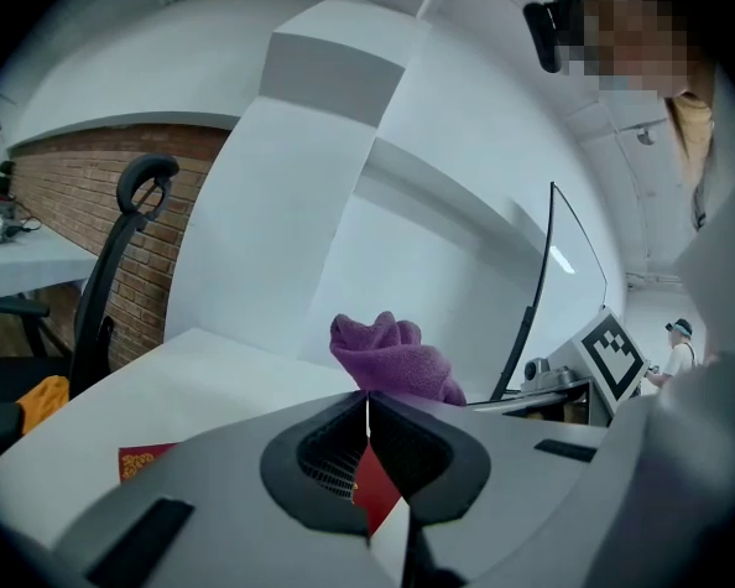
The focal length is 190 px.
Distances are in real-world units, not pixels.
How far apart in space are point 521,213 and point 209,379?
3.848 feet

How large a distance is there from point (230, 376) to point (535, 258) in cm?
129.8

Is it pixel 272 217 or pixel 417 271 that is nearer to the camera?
pixel 272 217

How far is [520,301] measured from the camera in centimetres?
89.8

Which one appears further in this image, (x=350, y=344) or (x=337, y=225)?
(x=337, y=225)

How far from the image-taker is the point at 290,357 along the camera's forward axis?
46.4 cm

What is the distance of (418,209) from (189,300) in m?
0.83

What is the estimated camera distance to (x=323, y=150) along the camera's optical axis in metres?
0.43

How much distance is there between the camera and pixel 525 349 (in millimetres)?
539

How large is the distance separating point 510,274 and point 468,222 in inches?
15.19

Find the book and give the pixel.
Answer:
(147,459)

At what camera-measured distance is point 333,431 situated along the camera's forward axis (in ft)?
0.23

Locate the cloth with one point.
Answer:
(394, 358)

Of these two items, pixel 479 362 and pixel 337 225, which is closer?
pixel 337 225

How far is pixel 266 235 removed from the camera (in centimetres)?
42.3

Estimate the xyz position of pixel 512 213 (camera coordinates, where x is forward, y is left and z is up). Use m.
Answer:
(0.649, -0.618, 0.346)

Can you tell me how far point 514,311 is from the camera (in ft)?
2.92

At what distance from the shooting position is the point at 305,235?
0.45 m

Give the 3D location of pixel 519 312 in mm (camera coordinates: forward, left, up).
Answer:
(906, -873, -101)
